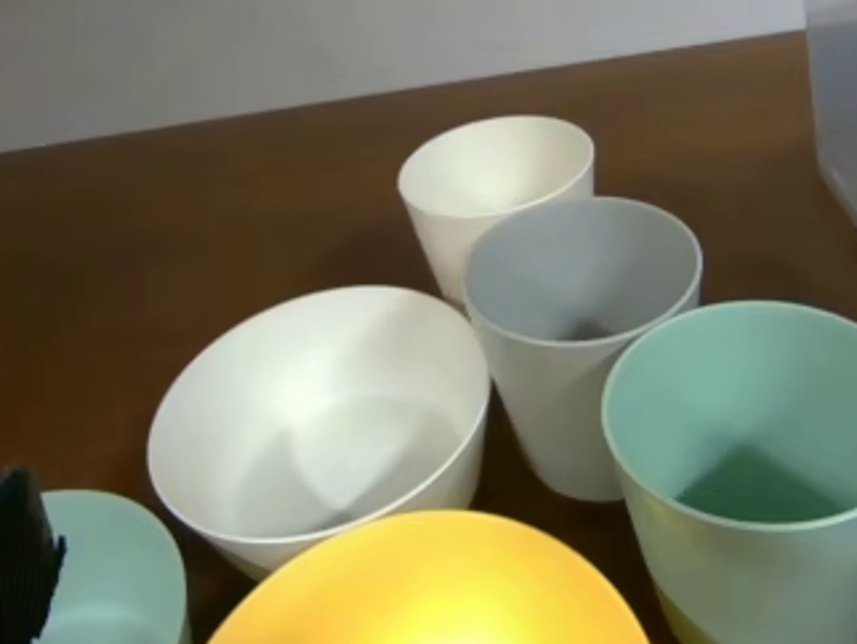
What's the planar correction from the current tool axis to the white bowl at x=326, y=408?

6.1 cm left, 16.1 cm down

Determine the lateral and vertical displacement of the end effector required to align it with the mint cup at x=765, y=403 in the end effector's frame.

8.6 cm right, 9.3 cm down

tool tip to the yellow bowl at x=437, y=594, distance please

about 16.9 cm

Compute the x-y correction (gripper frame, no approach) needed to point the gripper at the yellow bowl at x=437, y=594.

1.0 cm left, 13.6 cm down

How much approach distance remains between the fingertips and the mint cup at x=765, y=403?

about 13.2 cm

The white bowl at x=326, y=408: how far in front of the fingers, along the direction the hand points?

about 21.2 cm

